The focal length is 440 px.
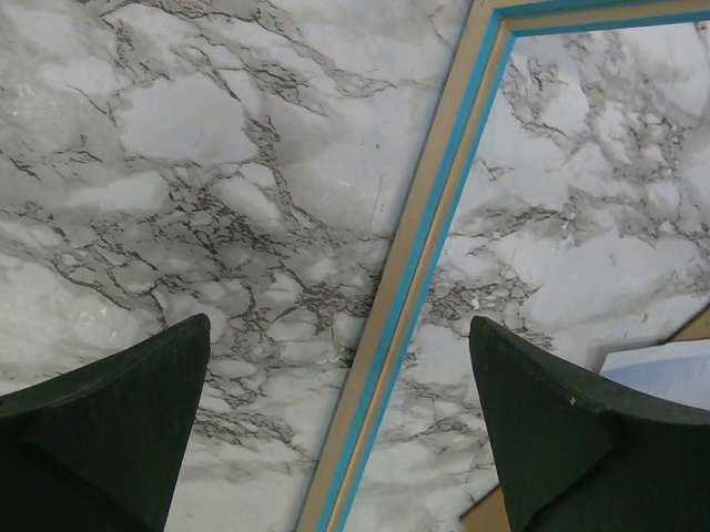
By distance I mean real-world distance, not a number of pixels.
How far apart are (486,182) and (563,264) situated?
0.315ft

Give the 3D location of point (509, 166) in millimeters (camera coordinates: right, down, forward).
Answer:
(95, -66, 273)

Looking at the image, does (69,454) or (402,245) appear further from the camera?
(402,245)

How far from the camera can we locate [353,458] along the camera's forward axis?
0.276m

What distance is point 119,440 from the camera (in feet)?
0.303

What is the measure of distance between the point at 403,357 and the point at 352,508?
0.378ft

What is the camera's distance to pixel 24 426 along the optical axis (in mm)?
66

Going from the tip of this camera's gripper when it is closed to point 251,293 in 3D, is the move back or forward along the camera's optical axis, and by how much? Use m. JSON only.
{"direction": "forward", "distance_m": 0.081}

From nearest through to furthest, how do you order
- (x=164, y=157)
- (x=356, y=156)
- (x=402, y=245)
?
(x=164, y=157)
(x=356, y=156)
(x=402, y=245)

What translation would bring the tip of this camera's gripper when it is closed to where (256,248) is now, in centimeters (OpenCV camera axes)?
(-4.6, -3.1, 7.6)

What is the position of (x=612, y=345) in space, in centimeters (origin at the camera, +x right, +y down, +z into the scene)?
(21.3, 6.2, 36.1)

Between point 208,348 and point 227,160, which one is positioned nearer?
point 208,348

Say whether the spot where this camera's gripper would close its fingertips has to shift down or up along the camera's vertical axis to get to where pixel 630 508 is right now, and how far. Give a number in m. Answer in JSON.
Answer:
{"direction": "down", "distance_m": 0.017}

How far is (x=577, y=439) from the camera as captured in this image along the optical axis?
7.8 centimetres

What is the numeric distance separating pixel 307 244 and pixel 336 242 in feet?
0.054

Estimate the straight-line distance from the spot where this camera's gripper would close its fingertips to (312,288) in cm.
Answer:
9.6

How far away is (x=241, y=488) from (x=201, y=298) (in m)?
0.123

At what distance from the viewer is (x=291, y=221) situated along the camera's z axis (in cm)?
22.8

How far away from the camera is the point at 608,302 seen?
0.344m

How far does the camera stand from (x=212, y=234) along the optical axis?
0.215 m

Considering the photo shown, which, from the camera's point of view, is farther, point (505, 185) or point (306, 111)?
point (505, 185)

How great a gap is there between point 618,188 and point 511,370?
270mm

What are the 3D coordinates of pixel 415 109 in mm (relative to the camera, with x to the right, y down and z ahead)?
(31, -89, 239)

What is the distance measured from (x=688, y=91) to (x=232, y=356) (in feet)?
1.210

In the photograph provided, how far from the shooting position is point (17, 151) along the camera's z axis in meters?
0.176

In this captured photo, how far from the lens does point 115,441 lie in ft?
0.299

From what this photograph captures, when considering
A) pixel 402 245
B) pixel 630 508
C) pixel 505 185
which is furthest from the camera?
pixel 505 185
